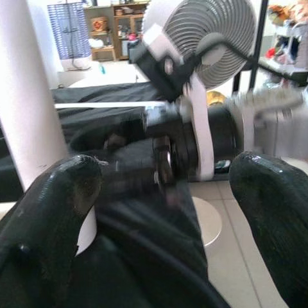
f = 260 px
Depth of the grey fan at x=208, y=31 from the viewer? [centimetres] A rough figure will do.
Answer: About 53 centimetres.
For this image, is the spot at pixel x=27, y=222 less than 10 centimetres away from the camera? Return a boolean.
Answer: True
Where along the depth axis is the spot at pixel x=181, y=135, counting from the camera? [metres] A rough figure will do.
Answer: About 0.18 metres.
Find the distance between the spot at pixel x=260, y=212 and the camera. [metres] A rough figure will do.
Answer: About 0.08 metres.
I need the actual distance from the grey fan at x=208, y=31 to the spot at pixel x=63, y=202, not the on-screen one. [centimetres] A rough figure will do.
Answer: About 55 centimetres.
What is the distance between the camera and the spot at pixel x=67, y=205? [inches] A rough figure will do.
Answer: About 3 inches.
